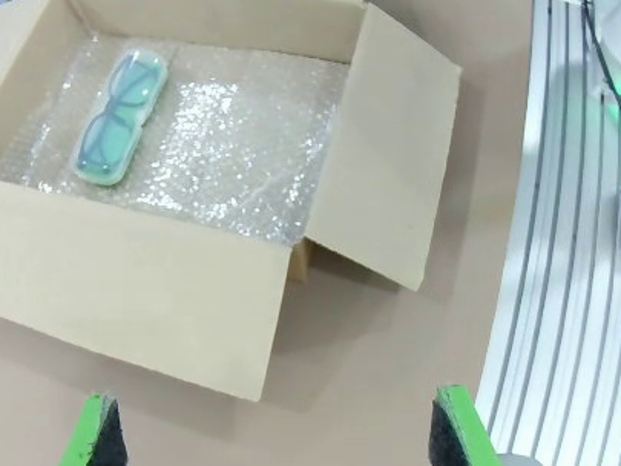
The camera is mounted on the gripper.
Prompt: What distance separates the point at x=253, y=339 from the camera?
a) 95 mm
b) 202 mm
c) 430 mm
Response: c) 430 mm

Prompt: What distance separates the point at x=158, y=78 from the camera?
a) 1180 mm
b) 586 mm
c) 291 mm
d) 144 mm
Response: b) 586 mm

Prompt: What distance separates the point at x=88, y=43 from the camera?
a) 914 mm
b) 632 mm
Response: b) 632 mm

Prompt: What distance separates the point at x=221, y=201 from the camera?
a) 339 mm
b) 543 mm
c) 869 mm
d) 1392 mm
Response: b) 543 mm

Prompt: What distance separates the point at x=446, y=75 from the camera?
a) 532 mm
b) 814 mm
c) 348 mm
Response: a) 532 mm

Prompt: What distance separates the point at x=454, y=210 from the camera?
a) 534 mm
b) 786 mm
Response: a) 534 mm

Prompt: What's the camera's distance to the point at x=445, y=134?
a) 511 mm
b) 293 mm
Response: a) 511 mm

